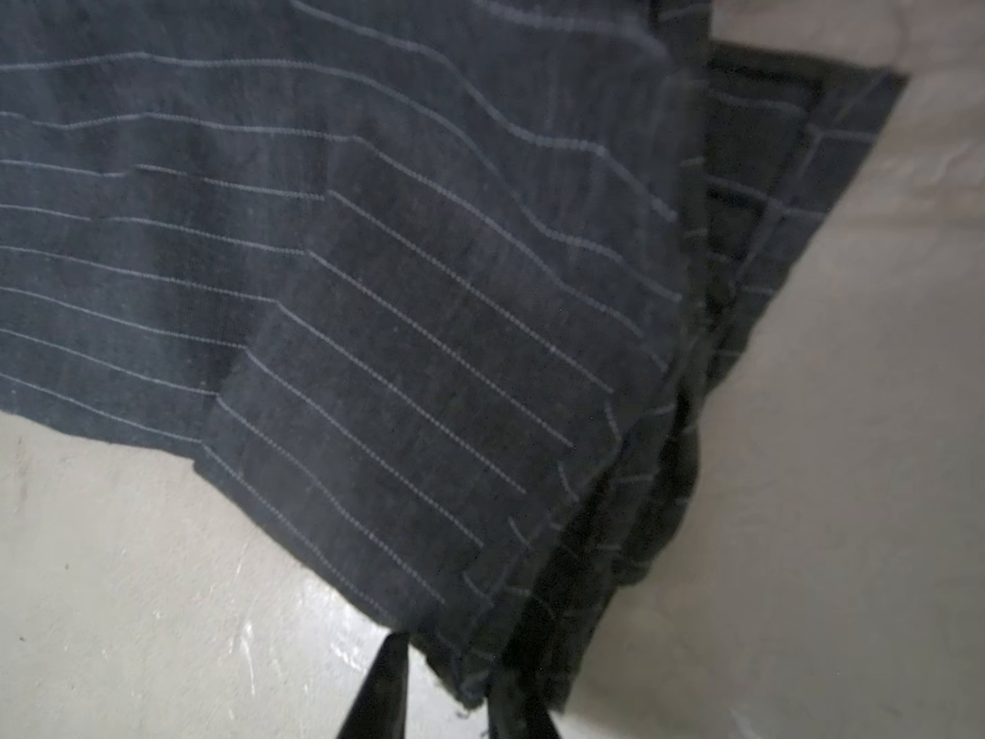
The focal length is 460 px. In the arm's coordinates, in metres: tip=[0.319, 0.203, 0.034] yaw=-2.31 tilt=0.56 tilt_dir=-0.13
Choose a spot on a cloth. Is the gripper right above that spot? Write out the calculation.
Cloth: at (384, 253)
Spot straight below the gripper: (447, 658)
Offset right in the picture ~ -0.013 m
Offset up in the picture ~ 0.081 m
Picture right, in the arm's axes = (cos(yaw), sin(yaw)) = (cos(-2.31), sin(-2.31)) = (-0.674, -0.739)
Picture up, in the arm's axes = (-sin(yaw), cos(yaw)) = (0.739, -0.674)
Move = offset right * picture right + offset up * picture up = -0.013 * (-0.674, -0.739) + 0.081 * (0.739, -0.674) = (0.069, -0.045) m
Goal = tip + move = (0.319, 0.203) + (0.069, -0.045) = (0.388, 0.158) m
Length of the move = sqrt(0.069**2 + (-0.045)**2) = 0.082 m
Lined up (within 0.02 m)? 0.082 >= 0.02, so no
